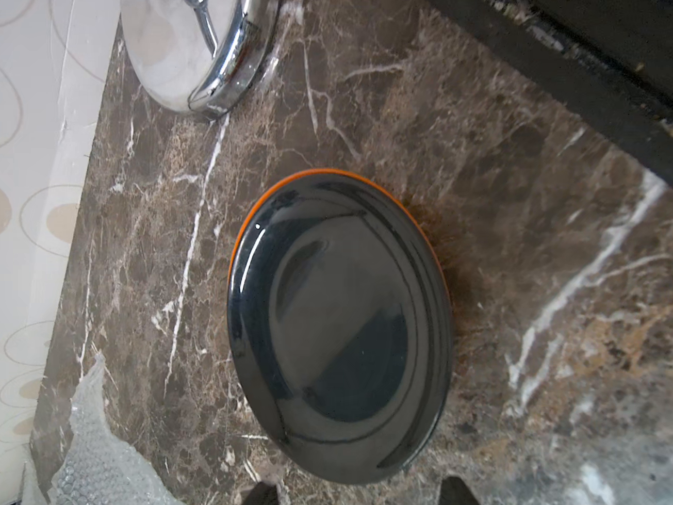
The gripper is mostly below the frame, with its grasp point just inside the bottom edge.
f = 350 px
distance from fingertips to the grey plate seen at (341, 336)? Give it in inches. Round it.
It's 4 inches.
